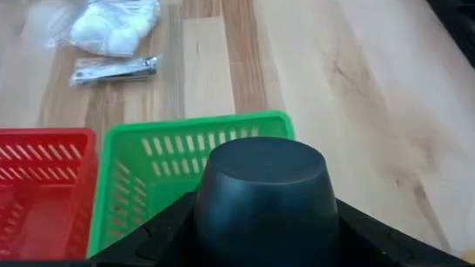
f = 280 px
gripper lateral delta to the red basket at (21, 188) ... 6.7 inches to the left
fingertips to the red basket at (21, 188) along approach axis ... 3.8 inches
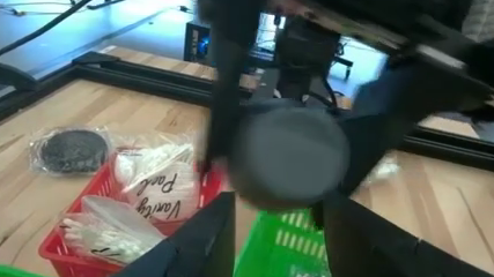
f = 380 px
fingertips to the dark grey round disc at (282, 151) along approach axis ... 0.6 inches
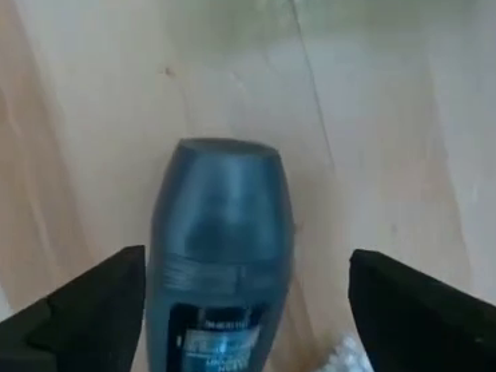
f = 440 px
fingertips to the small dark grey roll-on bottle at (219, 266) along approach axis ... 0.5 inches
